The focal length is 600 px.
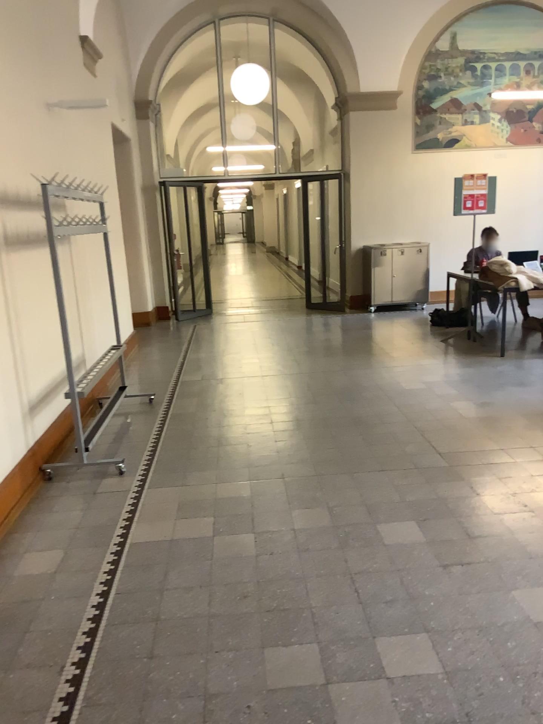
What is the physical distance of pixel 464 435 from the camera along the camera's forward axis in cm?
402

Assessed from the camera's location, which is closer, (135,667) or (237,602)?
(135,667)

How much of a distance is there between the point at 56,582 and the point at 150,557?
41cm

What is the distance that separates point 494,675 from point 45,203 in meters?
2.93

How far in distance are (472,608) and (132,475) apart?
214 cm

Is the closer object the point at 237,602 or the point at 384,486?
the point at 237,602

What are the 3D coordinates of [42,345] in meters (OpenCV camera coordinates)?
(-1.43, -0.06, 3.74)

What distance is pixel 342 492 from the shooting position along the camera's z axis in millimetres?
3318

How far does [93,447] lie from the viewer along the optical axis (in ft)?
13.4

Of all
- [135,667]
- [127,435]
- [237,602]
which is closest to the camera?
[135,667]

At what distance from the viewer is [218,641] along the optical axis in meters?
2.19

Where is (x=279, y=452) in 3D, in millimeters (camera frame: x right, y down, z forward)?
(63, 647, 3930)

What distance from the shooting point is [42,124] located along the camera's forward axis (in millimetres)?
4289

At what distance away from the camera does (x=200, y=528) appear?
3000mm

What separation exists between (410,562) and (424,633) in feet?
1.48

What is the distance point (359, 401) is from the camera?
4.81m

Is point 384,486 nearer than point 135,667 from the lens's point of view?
No

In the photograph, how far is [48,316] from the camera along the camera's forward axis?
150 inches

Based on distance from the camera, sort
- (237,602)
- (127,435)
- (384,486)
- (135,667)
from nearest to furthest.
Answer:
(135,667), (237,602), (384,486), (127,435)

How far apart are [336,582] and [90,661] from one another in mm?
999

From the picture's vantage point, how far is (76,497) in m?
3.38

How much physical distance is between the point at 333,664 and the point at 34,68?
407 centimetres

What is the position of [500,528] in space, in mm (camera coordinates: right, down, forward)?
(1084, 823, 2818)
